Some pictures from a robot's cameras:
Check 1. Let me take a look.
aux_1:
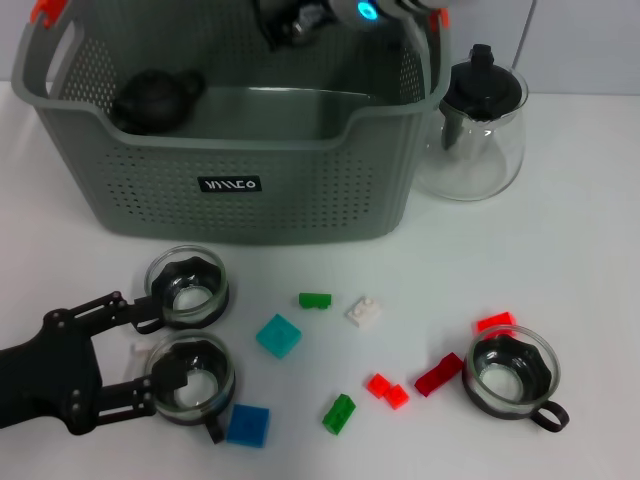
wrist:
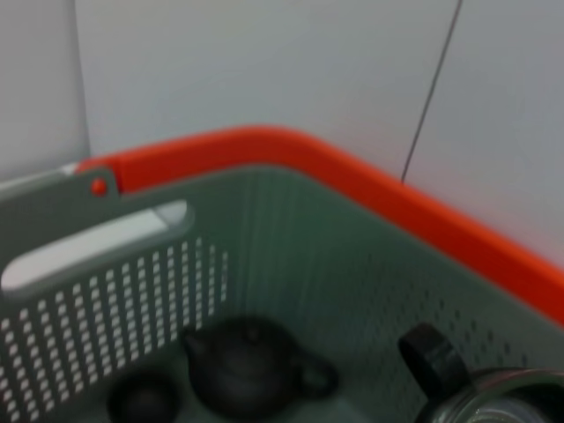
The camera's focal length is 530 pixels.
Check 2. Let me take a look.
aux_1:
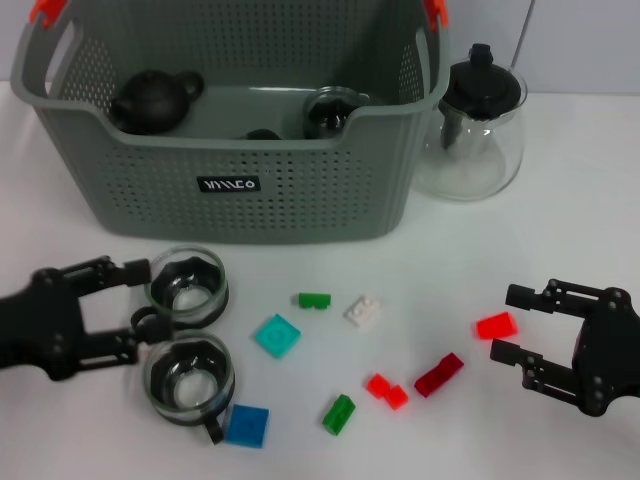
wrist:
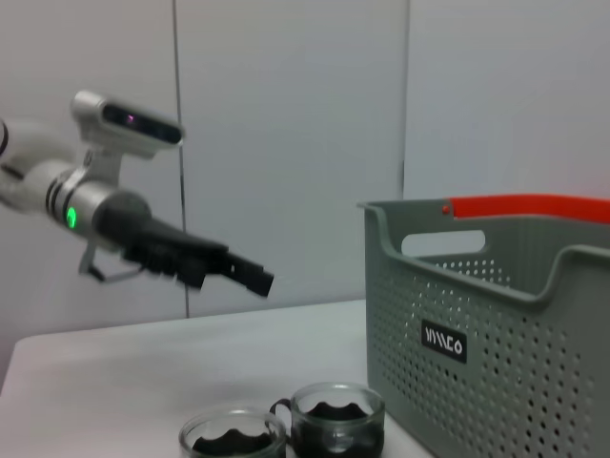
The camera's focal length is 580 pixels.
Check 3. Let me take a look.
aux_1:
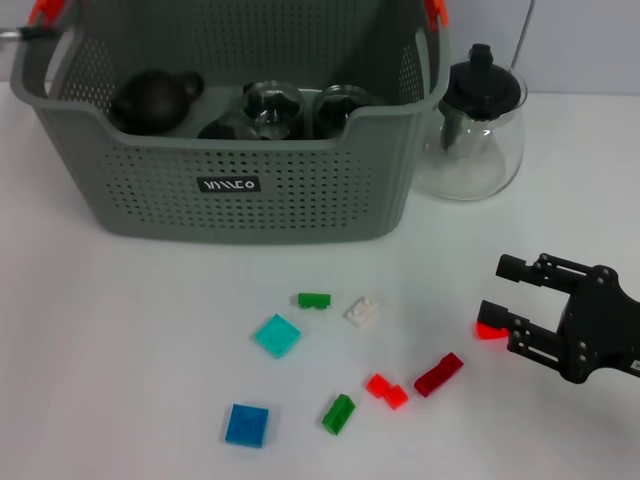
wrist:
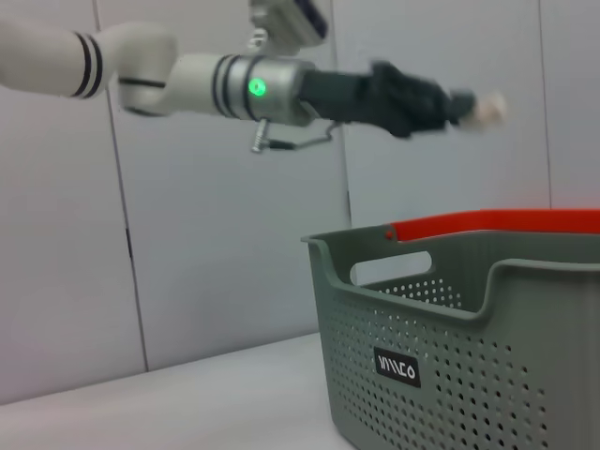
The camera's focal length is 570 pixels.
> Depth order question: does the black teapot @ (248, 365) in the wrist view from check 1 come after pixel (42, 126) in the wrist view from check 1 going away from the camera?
No
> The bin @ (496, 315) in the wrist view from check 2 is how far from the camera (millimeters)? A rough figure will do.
Close to 388 millimeters.
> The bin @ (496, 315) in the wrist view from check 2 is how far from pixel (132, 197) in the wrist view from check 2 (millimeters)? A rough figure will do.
Roughly 325 millimeters.
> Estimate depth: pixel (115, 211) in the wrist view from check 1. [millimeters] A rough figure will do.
About 300 millimeters.
